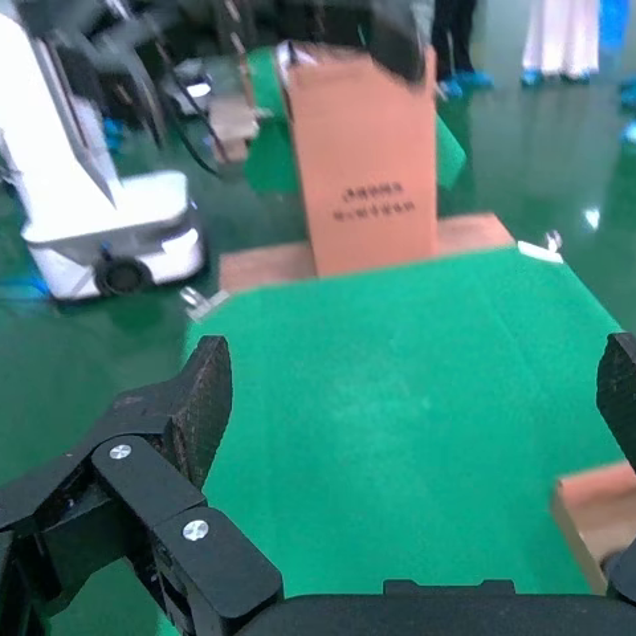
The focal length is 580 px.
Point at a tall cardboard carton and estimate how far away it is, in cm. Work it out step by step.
Location: (366, 159)
Opposite edges: (299, 166), (435, 143)
Size in pixels = sqrt((435 - 299)^2 + (166 - 143)^2) = 138 px
True size: about 37.9 cm
Distance from the camera = focal length * true size / size in pixels = 580 * 37.9 / 138 = 159.3 cm
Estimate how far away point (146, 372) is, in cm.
175.0
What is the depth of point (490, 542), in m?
0.547
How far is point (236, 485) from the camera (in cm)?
62.3
